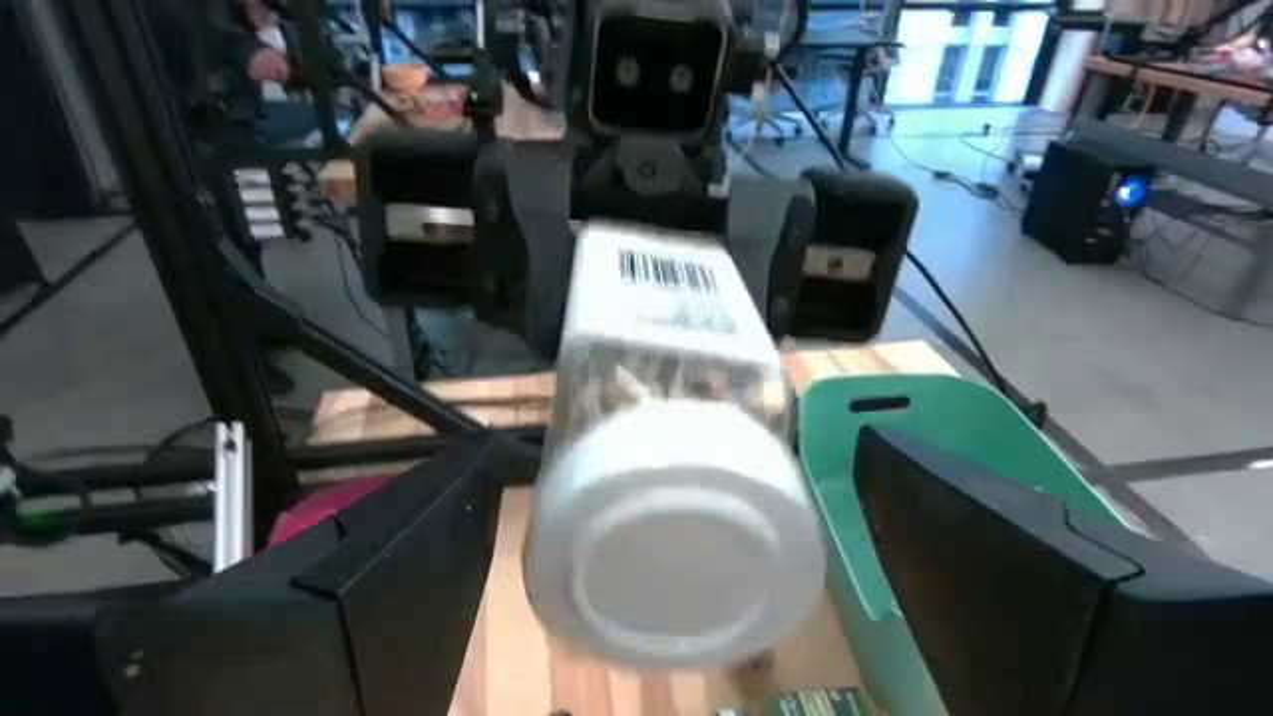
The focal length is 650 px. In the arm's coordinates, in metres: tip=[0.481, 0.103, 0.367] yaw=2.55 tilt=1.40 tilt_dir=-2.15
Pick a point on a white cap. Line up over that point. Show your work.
White cap: pixel (675, 553)
Spot straight below the gripper: (696, 465)
Error right in the image ≈ -0.004 m
Error up in the image ≈ -0.022 m
Image right, in the arm's axes = (cos(yaw), sin(yaw)) = (cos(2.55), sin(2.55)) = (-0.830, 0.558)
Image up, in the arm's axes = (-sin(yaw), cos(yaw)) = (-0.558, -0.830)
Move = error right × image right + error up × image up = -0.004 × (-0.830, 0.558) + (-0.022) × (-0.558, -0.830) = (0.016, 0.016) m
New position = tip + move = (0.481, 0.103) + (0.016, 0.016) = (0.497, 0.119) m
Length of the move = √(0.016² + 0.016²) = 0.023 m
Lined up before the move (within 0.02 m)? 0.023 ≥ 0.02, so no
